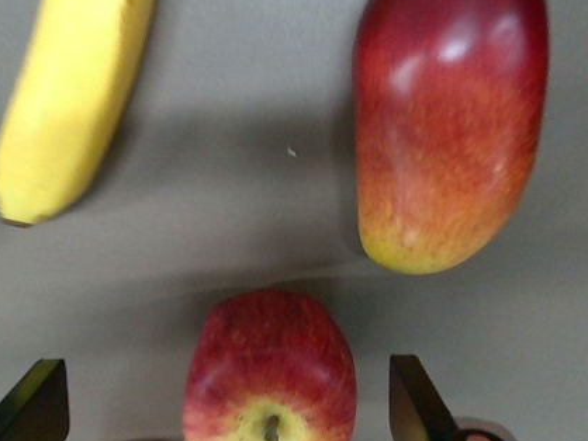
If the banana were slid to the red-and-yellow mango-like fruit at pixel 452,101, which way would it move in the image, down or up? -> down
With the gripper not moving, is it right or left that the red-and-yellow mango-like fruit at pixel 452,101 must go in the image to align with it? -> left
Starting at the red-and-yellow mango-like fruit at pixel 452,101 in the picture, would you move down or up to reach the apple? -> down
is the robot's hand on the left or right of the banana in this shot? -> right
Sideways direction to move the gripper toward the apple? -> right
